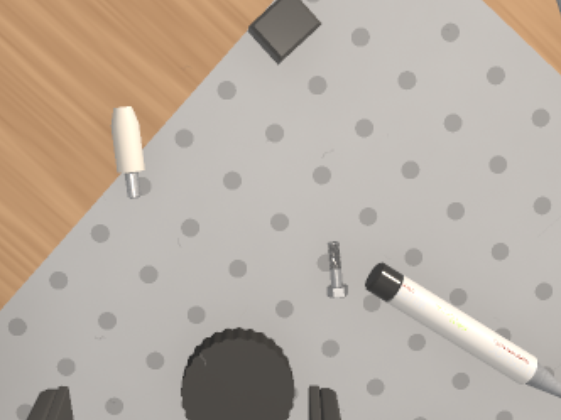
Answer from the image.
So how far away from us is the plug at (127, 149) in this picture (centimetres)? Answer in JSON.
=> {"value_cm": 29.9}
Estimate the real-world distance between the marker at (463, 331) and the block at (284, 26). [centimetres] Answer in JSON.
=> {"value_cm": 14.5}
So how far is the bolt at (335, 274) from the plug at (127, 149) (centimetres)? Answer in JSON.
=> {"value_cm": 9.9}
What is the depth value of the cap at (237, 388) (centimetres)? Answer in JSON.
=> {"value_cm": 31.2}
Say the depth of the marker at (463, 331). [centimetres] Answer in JSON.
=> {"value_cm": 31.5}
Work out how far the bolt at (335, 274) is from the camera's viewpoint. [centimetres] Answer in JSON.
=> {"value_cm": 31.6}
The surface at (26, 164) and the cap at (237, 388): distance (centimetres)? Answer in JSON.
=> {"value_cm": 12.6}
Work out how far the surface at (53, 110) is from the camera's viewpoint. [centimetres] Answer in JSON.
=> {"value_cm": 30.7}
